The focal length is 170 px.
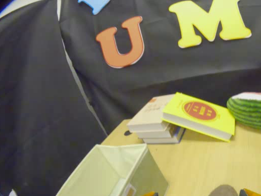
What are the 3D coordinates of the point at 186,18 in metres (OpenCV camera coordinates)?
(0.222, -0.469, 0.722)

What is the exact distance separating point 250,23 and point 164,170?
0.81m

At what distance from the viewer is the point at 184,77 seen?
83.2 cm

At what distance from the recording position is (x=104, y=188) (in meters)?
0.45

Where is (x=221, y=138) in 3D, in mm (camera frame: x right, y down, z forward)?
(306, 156, 486)

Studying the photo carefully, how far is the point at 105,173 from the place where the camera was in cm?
47.0

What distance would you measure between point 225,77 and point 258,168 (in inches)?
21.89

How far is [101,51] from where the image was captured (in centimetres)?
105.4

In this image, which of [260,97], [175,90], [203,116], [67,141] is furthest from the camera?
[67,141]

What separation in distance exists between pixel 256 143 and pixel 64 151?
3.782 ft

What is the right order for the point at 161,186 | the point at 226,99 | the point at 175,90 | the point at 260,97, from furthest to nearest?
the point at 175,90
the point at 226,99
the point at 260,97
the point at 161,186

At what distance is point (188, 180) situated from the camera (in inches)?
15.28

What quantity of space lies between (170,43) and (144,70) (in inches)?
8.98

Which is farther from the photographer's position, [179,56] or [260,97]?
[179,56]

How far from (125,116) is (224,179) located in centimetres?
88.4

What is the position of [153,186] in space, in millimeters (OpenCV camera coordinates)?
(39, 239, 340)

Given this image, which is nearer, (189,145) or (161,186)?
(161,186)

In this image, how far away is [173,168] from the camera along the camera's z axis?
1.523ft

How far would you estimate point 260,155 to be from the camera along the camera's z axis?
339 millimetres

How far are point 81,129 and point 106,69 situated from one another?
0.51 meters

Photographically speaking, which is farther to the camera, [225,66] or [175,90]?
[175,90]

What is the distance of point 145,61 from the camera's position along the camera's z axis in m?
0.92

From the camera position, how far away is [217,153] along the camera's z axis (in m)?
0.44
